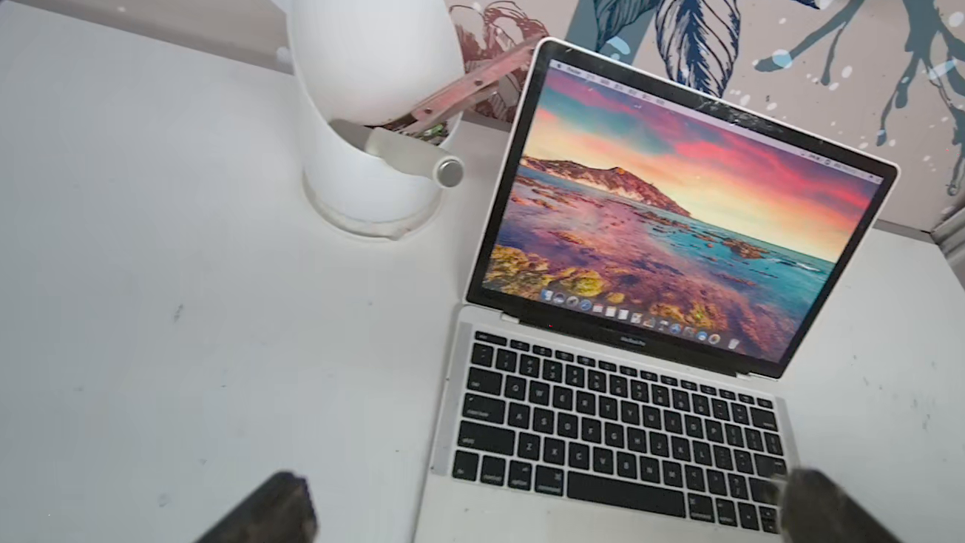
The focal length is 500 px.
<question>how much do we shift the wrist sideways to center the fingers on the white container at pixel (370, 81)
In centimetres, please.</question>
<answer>14.0 centimetres left</answer>
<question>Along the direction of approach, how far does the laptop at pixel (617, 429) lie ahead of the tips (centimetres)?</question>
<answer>21.1 centimetres</answer>
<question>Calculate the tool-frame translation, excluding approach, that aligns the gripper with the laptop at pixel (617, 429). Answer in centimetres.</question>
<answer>5.2 centimetres right, 22.9 centimetres down</answer>
